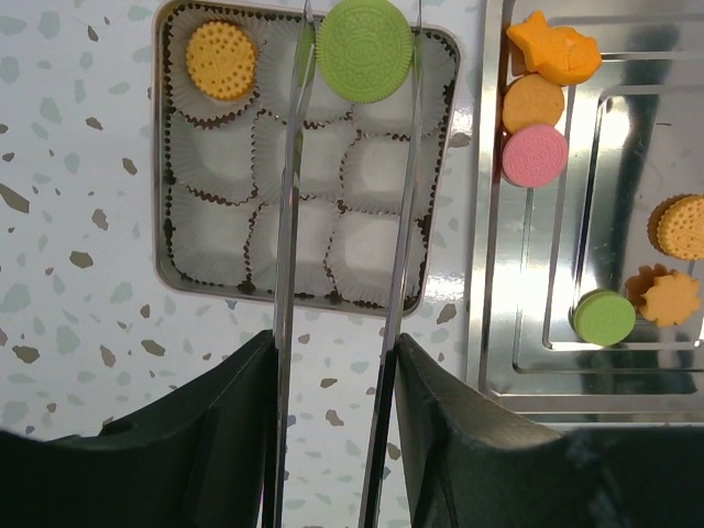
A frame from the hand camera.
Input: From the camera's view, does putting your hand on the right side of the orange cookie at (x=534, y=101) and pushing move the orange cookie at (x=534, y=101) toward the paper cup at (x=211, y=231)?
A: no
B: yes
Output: B
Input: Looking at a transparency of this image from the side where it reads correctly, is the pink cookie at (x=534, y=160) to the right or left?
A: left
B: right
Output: B
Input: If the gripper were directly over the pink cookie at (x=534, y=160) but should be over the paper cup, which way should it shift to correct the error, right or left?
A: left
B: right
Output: A
